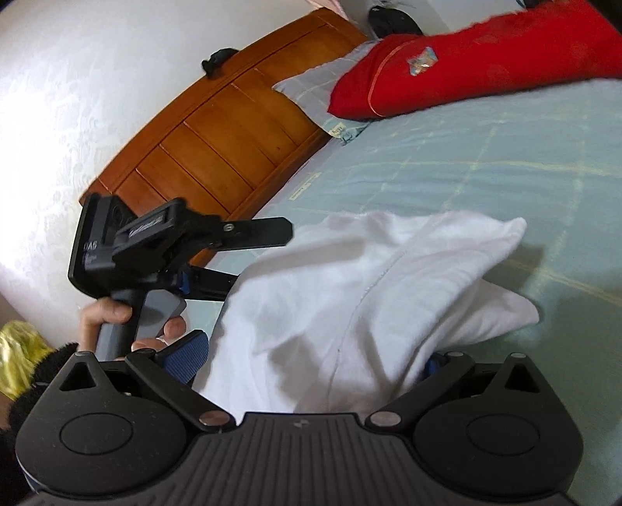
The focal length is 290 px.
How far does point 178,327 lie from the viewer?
0.199 meters

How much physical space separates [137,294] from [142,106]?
39.24 inches

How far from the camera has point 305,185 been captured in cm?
69.9

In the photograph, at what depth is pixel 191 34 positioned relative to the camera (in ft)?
2.696

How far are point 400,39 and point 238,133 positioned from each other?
2.065 feet

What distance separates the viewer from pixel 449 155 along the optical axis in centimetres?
35.4

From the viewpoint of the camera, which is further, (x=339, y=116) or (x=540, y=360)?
(x=339, y=116)

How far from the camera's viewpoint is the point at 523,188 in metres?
0.217

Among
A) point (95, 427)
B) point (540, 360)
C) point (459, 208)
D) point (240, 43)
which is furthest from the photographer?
point (240, 43)

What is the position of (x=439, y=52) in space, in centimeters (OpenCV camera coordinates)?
(30.7, -48.2, 45.7)

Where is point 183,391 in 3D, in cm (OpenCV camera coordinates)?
(-3.1, 3.2, 6.6)

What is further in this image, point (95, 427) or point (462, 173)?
point (462, 173)

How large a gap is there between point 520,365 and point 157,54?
1298mm

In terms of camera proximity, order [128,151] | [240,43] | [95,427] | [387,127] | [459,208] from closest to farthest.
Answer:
[95,427] < [459,208] < [387,127] < [128,151] < [240,43]

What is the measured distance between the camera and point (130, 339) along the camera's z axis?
18.6cm

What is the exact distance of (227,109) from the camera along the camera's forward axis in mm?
818

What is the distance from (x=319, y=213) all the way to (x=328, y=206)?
0.065 feet

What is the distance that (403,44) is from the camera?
0.603 metres

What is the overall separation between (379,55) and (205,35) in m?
0.722

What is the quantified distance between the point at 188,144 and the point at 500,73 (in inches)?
33.16

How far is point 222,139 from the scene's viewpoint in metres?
0.814

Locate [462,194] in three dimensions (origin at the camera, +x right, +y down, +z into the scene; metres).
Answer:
(0.179, -0.081, 0.279)
